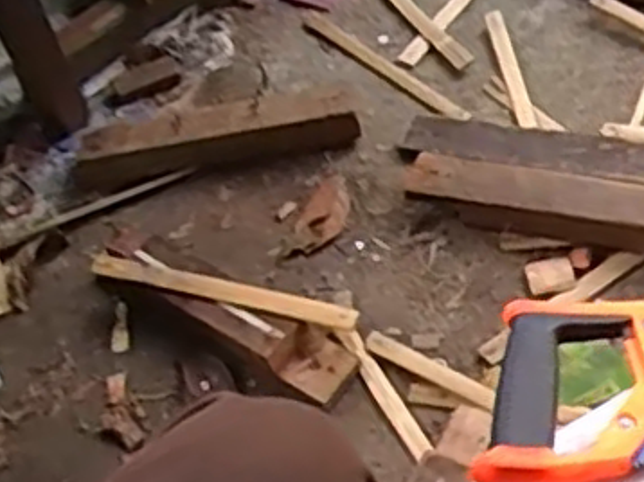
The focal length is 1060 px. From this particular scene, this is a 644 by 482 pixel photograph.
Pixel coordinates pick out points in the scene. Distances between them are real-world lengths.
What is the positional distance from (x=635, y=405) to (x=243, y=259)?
0.645 metres

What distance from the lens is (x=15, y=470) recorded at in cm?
107.8

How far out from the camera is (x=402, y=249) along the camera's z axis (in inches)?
45.50

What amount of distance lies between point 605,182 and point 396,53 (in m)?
0.381

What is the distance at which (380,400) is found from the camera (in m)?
1.062

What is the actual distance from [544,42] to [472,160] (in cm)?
26.1

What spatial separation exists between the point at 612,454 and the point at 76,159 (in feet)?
2.826

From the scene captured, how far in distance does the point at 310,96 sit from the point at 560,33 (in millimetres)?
338

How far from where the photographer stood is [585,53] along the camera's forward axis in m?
1.310

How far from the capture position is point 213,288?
3.595 ft

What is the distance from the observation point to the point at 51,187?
50.99 inches

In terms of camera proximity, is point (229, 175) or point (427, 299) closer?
point (427, 299)

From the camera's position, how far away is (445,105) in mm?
1282

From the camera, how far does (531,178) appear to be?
1.129m

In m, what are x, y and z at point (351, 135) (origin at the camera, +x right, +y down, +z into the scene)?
(0.036, -0.123, 1.238)

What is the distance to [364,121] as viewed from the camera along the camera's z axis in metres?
1.266

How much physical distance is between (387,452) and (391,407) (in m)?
0.046

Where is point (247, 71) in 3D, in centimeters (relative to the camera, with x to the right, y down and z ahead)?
(-9.3, -21.7, 135.9)

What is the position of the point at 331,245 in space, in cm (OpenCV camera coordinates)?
(1.2, 0.5, 117.5)
